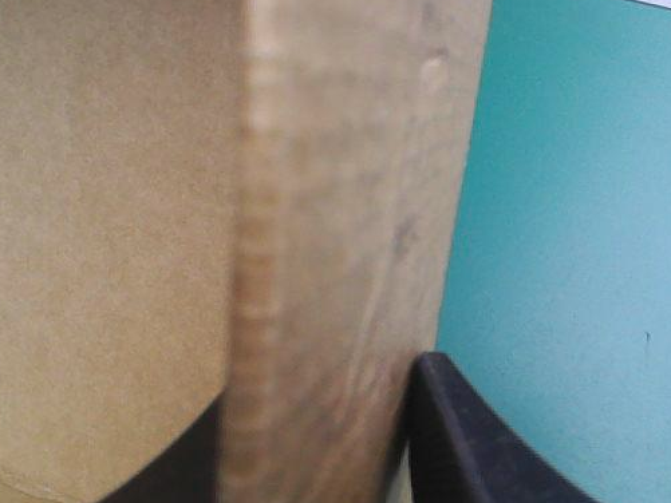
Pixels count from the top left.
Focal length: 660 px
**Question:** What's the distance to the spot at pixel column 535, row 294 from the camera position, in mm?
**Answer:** Looks like 381 millimetres.

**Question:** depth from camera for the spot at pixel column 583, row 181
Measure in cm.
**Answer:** 40.0 centimetres, roughly.

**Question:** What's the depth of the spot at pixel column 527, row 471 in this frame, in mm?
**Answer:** Close to 82 millimetres.

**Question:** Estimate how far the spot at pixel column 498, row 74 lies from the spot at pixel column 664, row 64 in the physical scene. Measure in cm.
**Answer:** approx 10.2 centimetres

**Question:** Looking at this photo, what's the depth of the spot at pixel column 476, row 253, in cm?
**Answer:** Maybe 40.2 centimetres.

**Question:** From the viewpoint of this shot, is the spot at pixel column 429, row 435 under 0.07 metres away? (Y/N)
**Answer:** N

